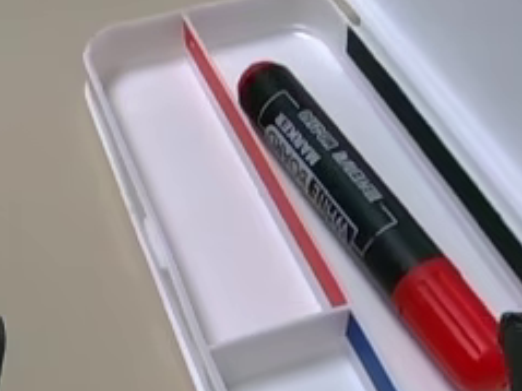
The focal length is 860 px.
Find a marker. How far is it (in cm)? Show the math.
Pixel: (444, 313)
Endpoints: (347, 251), (403, 206)
Apparent span = sqrt((403 - 347)^2 + (251 - 206)^2) = 72 px
Physical span: about 1.8 cm
Depth = focal length * physical span / apparent span = 860 * 1.8 / 72 = 21.5 cm
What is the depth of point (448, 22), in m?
0.243
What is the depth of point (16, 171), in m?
0.257
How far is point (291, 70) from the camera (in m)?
0.273
